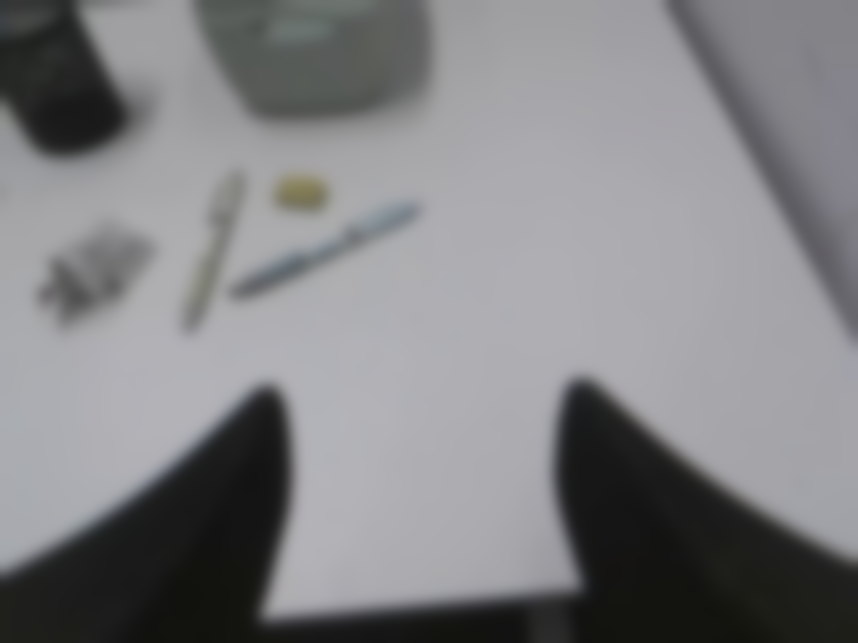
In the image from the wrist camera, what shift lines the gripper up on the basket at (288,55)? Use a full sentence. Along its own axes, the gripper should go toward the basket at (288,55) by 0.091 meters left and 0.034 meters up.
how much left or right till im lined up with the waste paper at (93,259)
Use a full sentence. The lateral shift required before the jaws line up with the waste paper at (93,259) is 0.199 meters left.
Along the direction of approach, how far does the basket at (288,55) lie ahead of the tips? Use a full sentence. The basket at (288,55) lies ahead of the gripper tips, along the gripper axis, by 0.413 meters.
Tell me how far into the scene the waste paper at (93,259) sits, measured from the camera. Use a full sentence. Along the camera's viewing axis, the waste paper at (93,259) is 0.407 meters out.
